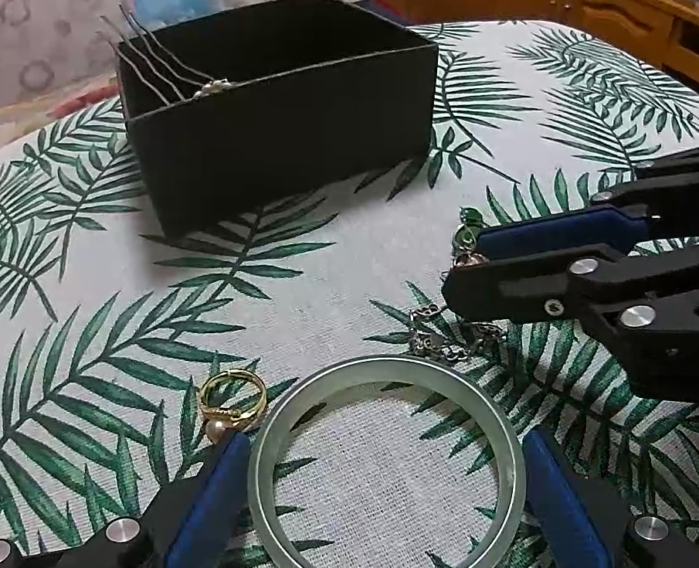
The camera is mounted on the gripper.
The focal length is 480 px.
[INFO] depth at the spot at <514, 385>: 135 millimeters
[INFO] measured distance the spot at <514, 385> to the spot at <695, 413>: 66 millimeters
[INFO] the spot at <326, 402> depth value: 134 millimeters
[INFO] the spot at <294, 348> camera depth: 148 millimeters
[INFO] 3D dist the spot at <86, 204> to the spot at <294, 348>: 144 millimeters
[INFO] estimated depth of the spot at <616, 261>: 104 millimeters
